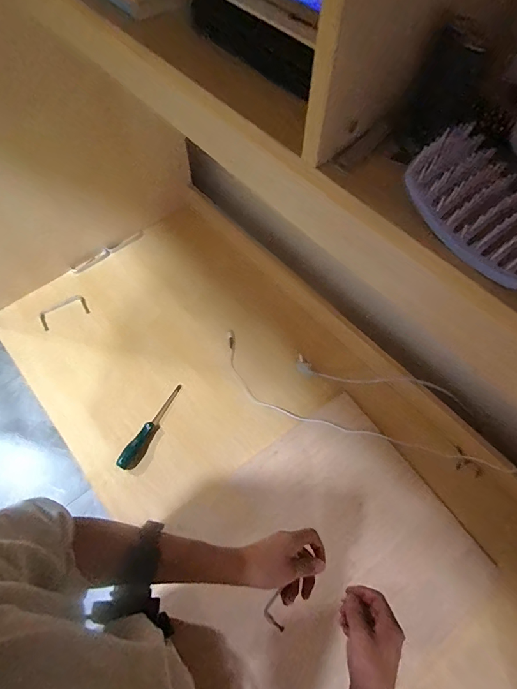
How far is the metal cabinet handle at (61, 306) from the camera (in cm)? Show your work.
Opposite edges: (40, 322), (86, 302)
True size across the line of sight ≈ 11.9 cm
Apparent size = √((86 - 40)² + (322 - 302)²) = 50 px
Focal length ≈ 390 px
Distance from the camera = focal length · true size / apparent size = 390 · 11.9 / 50 = 92.8 cm
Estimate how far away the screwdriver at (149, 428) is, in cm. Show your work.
Opposite edges: (181, 385), (122, 469)
True size across the line of sight ≈ 20.5 cm
Apparent size = √((181 - 122)² + (469 - 385)²) = 103 px
Distance from the camera = focal length · true size / apparent size = 390 · 20.5 / 103 = 77.6 cm
